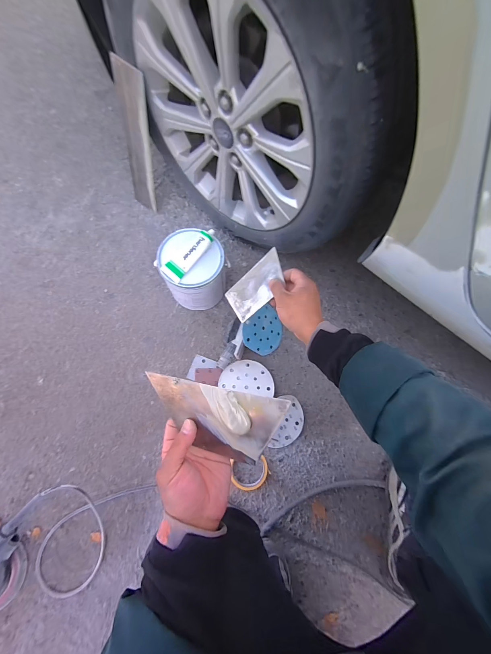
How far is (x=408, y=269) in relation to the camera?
0.446m

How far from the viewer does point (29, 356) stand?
68.4cm

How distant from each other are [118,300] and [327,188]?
0.615 m

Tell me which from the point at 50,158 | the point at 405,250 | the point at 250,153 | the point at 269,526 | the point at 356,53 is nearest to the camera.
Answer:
the point at 356,53

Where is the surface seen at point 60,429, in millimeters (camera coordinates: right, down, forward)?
(-469, 260, 640)

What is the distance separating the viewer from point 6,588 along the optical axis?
0.545 m

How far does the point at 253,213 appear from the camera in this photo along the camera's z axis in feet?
2.072

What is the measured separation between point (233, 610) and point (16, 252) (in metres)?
0.996

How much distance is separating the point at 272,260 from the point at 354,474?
0.572 metres

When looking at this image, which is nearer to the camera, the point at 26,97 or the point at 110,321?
the point at 110,321

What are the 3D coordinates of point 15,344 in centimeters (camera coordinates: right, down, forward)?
(-62.9, 4.9, 69.3)

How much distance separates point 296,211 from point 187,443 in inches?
18.86

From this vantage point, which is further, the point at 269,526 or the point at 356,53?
the point at 269,526

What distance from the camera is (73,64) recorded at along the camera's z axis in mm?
992

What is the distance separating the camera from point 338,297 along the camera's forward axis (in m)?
0.766

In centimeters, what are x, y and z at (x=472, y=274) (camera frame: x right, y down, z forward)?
(32.8, -7.5, 36.5)

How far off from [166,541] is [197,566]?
42mm

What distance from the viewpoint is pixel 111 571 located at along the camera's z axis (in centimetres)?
56.9

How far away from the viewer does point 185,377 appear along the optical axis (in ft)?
2.235

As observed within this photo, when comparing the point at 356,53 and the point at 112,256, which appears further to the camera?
the point at 112,256

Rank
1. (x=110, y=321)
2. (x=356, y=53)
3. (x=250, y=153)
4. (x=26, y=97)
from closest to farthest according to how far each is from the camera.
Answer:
(x=356, y=53) < (x=250, y=153) < (x=110, y=321) < (x=26, y=97)

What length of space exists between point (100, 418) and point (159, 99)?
2.509 feet

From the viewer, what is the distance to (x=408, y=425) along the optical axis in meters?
0.294
